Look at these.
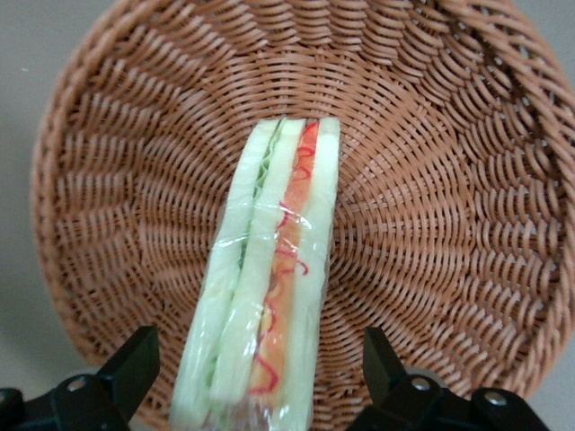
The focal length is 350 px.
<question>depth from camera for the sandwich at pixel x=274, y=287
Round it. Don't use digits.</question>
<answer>fourteen centimetres</answer>
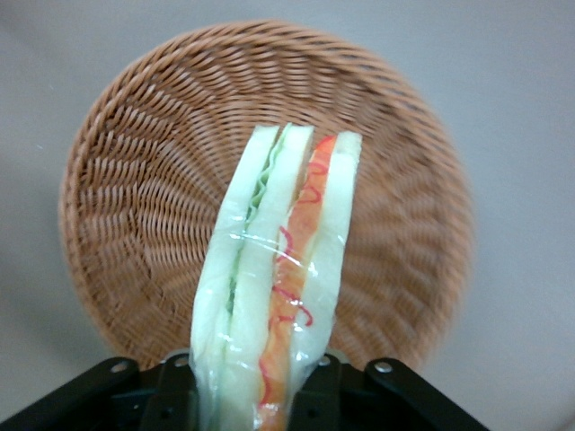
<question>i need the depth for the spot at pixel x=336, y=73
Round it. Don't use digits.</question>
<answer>twenty-two centimetres</answer>
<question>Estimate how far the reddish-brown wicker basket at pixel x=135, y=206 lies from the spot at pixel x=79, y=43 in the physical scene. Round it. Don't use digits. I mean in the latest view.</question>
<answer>fourteen centimetres</answer>
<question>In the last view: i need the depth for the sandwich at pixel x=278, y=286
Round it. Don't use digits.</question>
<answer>twelve centimetres</answer>
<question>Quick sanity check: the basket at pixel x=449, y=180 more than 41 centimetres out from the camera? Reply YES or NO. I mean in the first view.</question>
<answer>NO</answer>
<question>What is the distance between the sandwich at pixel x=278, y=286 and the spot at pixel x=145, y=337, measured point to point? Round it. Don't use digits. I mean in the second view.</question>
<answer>twenty-two centimetres</answer>
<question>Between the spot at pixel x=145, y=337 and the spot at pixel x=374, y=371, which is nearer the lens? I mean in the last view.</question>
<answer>the spot at pixel x=374, y=371</answer>
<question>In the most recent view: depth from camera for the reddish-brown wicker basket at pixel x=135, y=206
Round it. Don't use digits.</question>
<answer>twenty-nine centimetres</answer>
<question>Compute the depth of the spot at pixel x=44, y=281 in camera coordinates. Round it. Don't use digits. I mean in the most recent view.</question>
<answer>thirty-three centimetres</answer>
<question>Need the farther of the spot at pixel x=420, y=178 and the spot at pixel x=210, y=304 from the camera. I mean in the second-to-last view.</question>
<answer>the spot at pixel x=420, y=178</answer>
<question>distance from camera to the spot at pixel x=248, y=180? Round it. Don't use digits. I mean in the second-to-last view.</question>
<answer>sixteen centimetres</answer>
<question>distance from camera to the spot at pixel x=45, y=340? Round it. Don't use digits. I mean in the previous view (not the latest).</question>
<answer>twenty-eight centimetres</answer>
